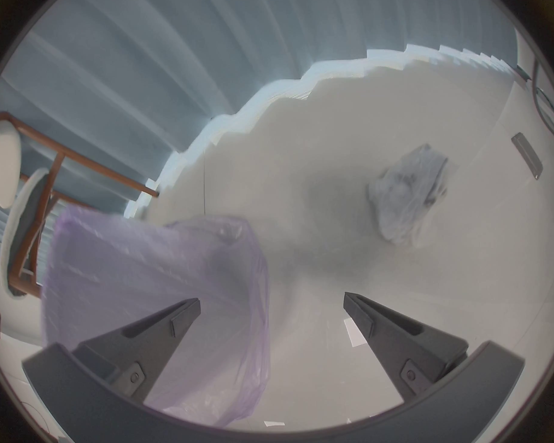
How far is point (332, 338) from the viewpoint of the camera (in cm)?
17.1

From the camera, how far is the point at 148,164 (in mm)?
449

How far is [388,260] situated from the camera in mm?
177

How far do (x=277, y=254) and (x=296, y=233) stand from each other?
0.04 m

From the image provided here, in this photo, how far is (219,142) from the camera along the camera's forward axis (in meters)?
0.45

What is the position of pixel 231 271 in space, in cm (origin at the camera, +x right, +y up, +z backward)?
(-8.1, -8.9, -26.6)

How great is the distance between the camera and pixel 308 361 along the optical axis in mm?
170

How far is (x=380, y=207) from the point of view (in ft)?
0.59

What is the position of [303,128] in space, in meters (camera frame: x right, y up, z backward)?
(0.060, 0.210, -0.319)

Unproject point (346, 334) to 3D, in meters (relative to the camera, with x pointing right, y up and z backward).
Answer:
(0.092, -0.147, -0.167)

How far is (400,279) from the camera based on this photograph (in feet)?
0.53

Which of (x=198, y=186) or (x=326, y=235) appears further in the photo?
(x=198, y=186)

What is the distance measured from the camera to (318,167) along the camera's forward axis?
26.8cm

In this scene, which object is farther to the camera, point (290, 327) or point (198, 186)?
point (198, 186)

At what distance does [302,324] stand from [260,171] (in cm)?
28.9

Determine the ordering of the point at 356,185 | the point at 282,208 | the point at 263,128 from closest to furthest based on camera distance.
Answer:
1. the point at 356,185
2. the point at 282,208
3. the point at 263,128

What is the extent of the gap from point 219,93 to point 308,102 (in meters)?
0.24

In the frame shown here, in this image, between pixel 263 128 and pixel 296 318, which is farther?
pixel 263 128

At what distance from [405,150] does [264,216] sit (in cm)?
27.6

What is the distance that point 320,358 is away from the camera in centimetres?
16.7

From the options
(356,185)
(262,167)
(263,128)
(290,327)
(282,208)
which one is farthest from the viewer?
(263,128)

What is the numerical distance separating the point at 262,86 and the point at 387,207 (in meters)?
0.53

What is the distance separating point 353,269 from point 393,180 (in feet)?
0.41
